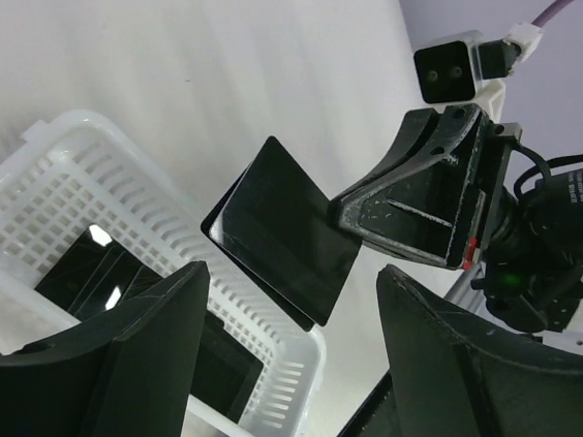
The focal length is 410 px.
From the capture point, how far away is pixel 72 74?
0.858 ft

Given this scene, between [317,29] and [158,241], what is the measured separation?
0.35 meters

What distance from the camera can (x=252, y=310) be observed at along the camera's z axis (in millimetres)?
347

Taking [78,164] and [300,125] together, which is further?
[300,125]

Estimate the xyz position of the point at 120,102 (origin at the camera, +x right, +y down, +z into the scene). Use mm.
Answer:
(-121, -82, 284)

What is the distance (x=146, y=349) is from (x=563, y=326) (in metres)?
0.35

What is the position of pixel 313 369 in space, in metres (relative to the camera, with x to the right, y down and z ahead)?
(0.019, 0.131, 0.347)

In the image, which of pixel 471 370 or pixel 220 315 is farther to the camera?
pixel 220 315

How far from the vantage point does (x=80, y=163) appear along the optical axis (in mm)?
256

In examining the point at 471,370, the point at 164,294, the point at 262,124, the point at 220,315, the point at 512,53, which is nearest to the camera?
the point at 471,370

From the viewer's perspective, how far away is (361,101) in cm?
54.7

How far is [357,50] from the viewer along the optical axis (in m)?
0.56

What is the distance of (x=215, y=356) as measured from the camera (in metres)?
0.31

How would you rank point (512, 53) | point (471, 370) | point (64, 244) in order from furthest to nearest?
point (512, 53) → point (64, 244) → point (471, 370)

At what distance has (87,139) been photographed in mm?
239

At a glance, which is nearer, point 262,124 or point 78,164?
point 78,164

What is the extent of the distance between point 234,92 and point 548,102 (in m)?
0.56

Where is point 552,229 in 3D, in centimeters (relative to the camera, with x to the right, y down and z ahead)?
(17.9, 0.8, 27.5)

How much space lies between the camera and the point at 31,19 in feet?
0.81

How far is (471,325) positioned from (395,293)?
32mm

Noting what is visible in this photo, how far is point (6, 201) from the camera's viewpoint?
0.22 metres

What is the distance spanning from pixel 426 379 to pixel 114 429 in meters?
0.07

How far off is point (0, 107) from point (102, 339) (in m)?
0.22
